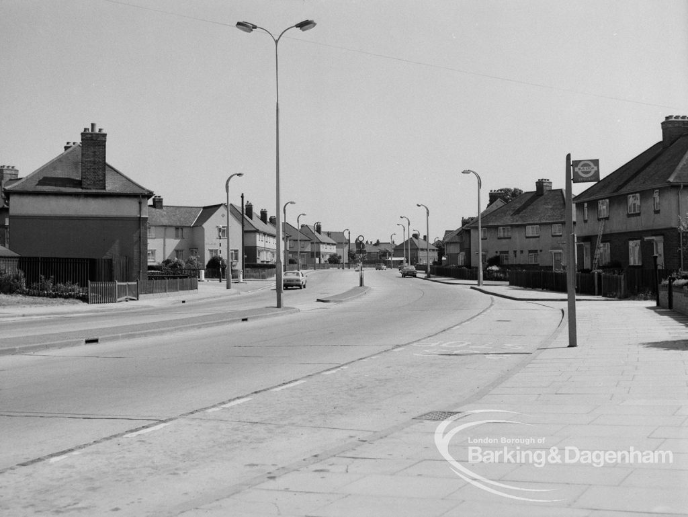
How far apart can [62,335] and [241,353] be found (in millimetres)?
5425

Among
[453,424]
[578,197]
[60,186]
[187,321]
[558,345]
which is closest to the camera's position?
[453,424]

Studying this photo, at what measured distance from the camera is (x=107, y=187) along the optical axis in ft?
140

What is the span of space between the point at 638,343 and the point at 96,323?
16.2 m

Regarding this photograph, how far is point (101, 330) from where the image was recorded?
58.2ft

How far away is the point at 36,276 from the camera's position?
3356 cm

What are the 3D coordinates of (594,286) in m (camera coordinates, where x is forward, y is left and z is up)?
(35.06, -12.83, -1.44)

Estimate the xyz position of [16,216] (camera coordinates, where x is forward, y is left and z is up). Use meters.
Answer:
(41.91, 20.01, 2.54)

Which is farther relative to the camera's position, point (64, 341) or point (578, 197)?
point (578, 197)

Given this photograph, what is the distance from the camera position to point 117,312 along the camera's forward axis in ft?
95.1

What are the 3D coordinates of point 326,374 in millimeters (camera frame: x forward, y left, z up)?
(10977, 285, -1860)

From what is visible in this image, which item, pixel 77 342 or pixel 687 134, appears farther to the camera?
pixel 687 134

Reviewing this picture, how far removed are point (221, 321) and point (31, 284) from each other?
55.5 ft

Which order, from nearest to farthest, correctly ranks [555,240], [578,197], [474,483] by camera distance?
[474,483] → [578,197] → [555,240]

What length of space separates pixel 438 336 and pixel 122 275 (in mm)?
24789

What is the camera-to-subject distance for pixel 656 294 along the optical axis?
26.5 meters

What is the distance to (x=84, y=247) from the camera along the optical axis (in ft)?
141

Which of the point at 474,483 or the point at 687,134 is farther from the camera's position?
the point at 687,134

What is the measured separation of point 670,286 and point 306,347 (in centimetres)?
1529

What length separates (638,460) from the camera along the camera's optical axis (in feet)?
18.2

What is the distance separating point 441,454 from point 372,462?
0.64 metres

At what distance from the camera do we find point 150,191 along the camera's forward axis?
4275cm

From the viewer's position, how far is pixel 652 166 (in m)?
43.1
